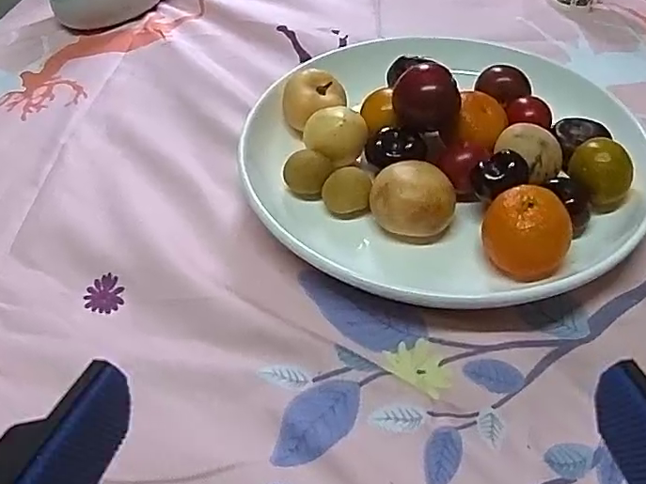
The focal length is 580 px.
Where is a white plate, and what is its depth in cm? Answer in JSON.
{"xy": [446, 270], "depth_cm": 29.5}
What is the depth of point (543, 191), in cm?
28.3
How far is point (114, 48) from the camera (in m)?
0.516
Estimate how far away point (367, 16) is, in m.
0.549
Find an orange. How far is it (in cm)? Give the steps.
Pixel: (525, 227)
Edge pixels: (481, 233), (573, 233)
Span in the image = 573 − 481 = 92 px
Actual span ≈ 4.7 cm
Distance = focal length × actual span / span in the image = 580 × 4.7 / 92 = 29.6 cm
